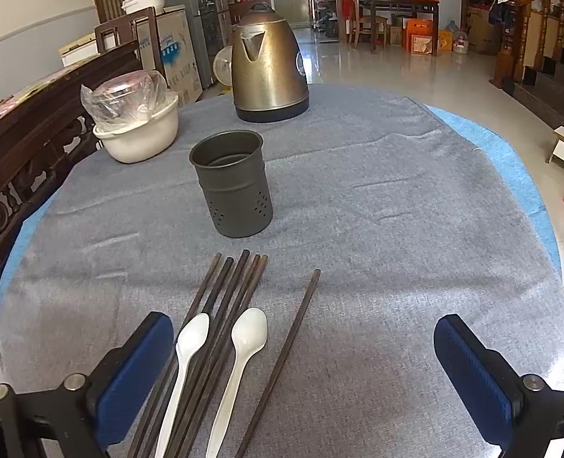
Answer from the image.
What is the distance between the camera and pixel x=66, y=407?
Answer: 0.055 m, roughly.
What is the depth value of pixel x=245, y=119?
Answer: 0.607 m from the camera.
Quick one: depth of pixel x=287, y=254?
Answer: About 0.338 m.
